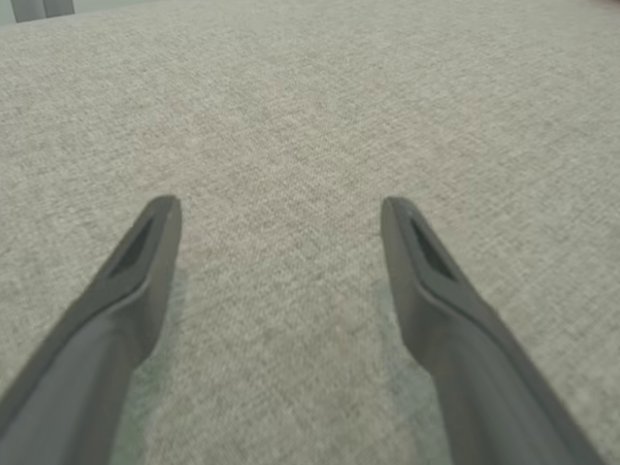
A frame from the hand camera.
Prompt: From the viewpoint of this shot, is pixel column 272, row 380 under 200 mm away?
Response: yes

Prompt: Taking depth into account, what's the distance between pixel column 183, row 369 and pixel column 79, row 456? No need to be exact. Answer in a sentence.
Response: My estimate is 34 mm.

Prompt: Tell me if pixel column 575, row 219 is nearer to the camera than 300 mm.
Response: yes

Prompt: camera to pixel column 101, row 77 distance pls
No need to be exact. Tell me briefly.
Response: About 179 mm.

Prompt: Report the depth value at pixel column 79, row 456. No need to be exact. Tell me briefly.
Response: Close to 62 mm.

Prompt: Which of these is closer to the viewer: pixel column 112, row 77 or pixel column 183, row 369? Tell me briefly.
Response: Pixel column 183, row 369, by the look of it.

